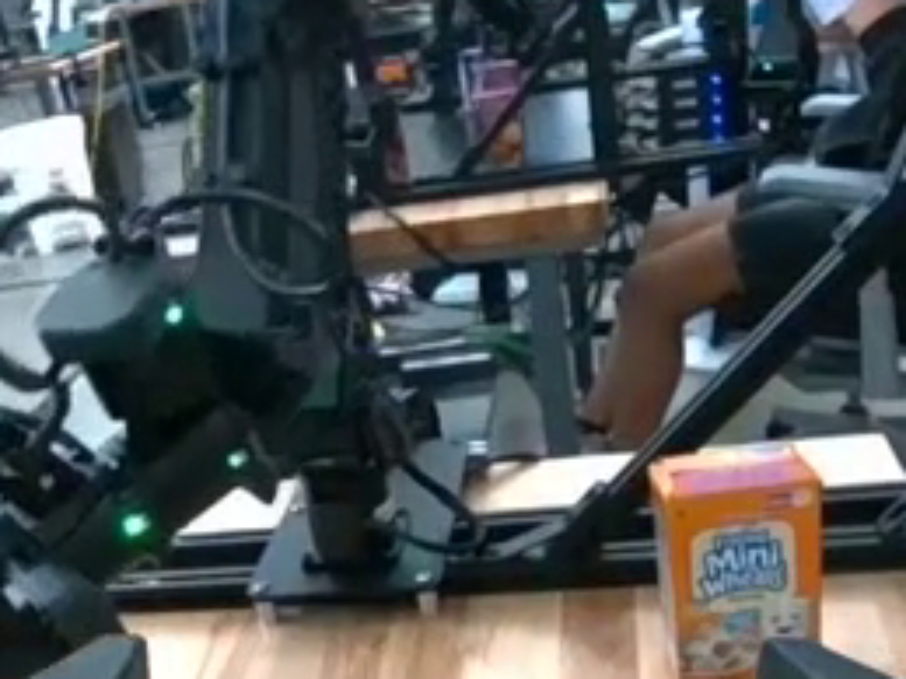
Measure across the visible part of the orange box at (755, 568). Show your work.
Actual size ≈ 7.7 cm
Endpoints: (663, 577), (820, 563)
Size in the image = √((820 - 663)² + (577 - 563)²) = 158 px
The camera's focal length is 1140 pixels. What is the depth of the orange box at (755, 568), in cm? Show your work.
Distance = focal length × actual size / size in the image = 1140 × 7.7 / 158 = 55.6 cm
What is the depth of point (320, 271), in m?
0.59
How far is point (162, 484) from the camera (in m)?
0.54
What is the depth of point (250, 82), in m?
0.57
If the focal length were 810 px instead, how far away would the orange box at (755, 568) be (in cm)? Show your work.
Distance = focal length × actual size / size in the image = 810 × 7.7 / 158 = 39.5 cm
